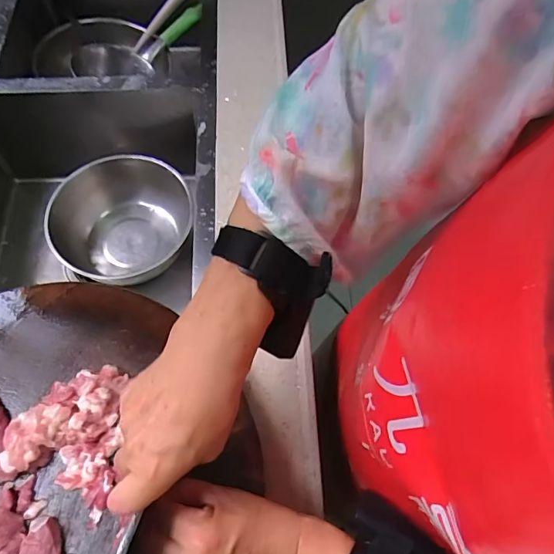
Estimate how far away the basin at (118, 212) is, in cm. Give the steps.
Opposite edges: (43, 221), (193, 220)
Actual size ≈ 24.8 cm
Size in pixels = √((193 - 43)² + (221 - 220)²) = 150 px
Focal length ≈ 440 px
Depth = focal length · actual size / size in pixels = 440 · 24.8 / 150 = 72.7 cm
